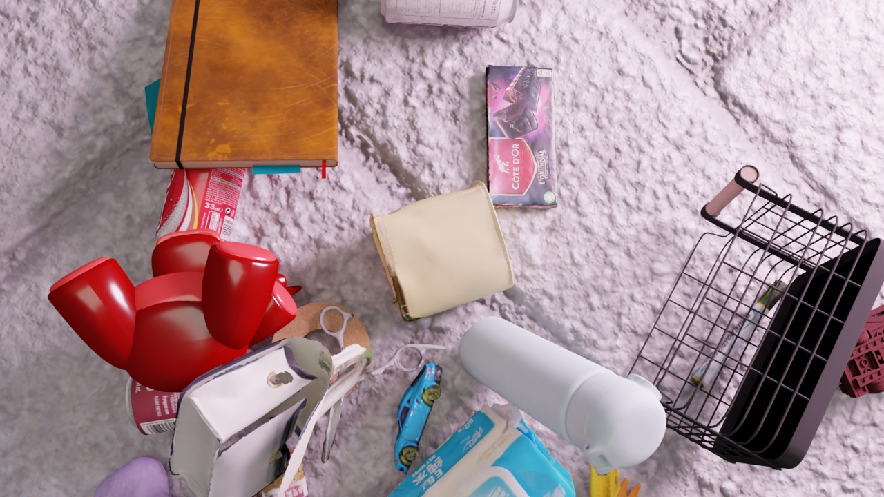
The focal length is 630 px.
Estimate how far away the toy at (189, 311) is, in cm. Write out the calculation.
Edges: (94, 352), (271, 251)
Real size across the line of sight ≈ 16.8 cm
Size in pixels = √((271 − 94)² + (352 − 251)²) = 204 px
Depth = focal length × real size ÷ size in pixels = 630 × 16.8 ÷ 204 = 51.9 cm
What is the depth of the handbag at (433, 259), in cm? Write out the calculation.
Edges: (385, 270), (501, 232)
Real size across the line of sight ≈ 11.8 cm
Size in pixels = √((501 − 385)² + (270 − 232)²) = 122 px
Depth = focal length × real size ÷ size in pixels = 630 × 11.8 ÷ 122 = 60.9 cm
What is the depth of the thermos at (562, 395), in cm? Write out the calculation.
Edges: (481, 318), (653, 452)
Real size across the line of sight ≈ 18.6 cm
Size in pixels = √((653 − 481)² + (452 − 318)²) = 218 px
Depth = focal length × real size ÷ size in pixels = 630 × 18.6 ÷ 218 = 53.8 cm
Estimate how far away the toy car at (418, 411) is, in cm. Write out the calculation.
Edges: (434, 363), (396, 469)
Real size across the line of sight ≈ 10.8 cm
Size in pixels = √((434 − 396)² + (469 − 363)²) = 113 px
Depth = focal length × real size ÷ size in pixels = 630 × 10.8 ÷ 113 = 60.2 cm
